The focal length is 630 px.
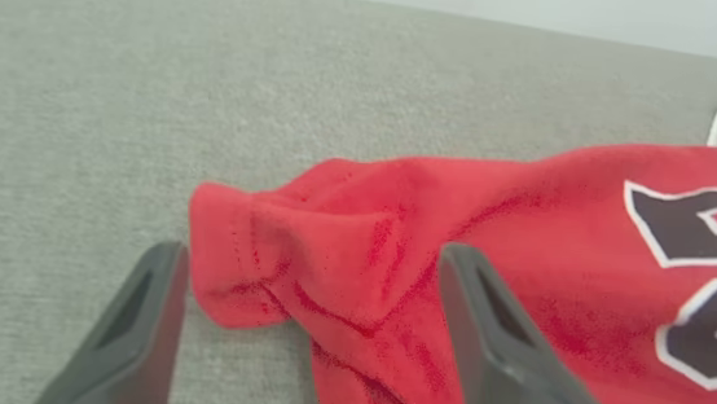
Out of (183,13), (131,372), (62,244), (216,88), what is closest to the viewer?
(131,372)

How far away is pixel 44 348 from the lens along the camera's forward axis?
147 millimetres

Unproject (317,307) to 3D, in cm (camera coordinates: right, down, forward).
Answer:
(-1.1, 2.8, 16.3)

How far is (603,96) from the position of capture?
1.081 feet

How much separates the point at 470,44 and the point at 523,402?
29.5 cm

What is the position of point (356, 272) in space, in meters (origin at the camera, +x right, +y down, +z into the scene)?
(-0.001, 0.018, 0.161)

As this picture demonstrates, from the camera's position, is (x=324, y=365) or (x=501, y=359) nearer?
(x=501, y=359)

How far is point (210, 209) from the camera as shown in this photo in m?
0.16

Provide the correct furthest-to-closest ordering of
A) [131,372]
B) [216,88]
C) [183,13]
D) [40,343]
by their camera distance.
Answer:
1. [183,13]
2. [216,88]
3. [40,343]
4. [131,372]

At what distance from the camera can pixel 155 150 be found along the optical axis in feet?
0.69

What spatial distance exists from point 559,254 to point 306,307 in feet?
0.24

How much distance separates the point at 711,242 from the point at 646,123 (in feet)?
0.45

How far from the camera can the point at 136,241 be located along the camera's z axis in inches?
7.01

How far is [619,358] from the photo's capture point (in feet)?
0.60

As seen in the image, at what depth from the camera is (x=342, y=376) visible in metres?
0.16

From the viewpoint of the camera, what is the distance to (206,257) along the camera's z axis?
6.27 inches

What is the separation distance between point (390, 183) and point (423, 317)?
0.04m

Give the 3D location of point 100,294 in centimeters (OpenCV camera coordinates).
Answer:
(-7.0, 2.5, 16.2)

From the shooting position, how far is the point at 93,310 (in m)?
0.16

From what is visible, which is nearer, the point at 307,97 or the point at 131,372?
the point at 131,372

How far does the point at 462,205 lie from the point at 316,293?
49mm

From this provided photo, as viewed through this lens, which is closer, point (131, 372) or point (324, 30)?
point (131, 372)

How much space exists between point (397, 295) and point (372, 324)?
0.01 meters
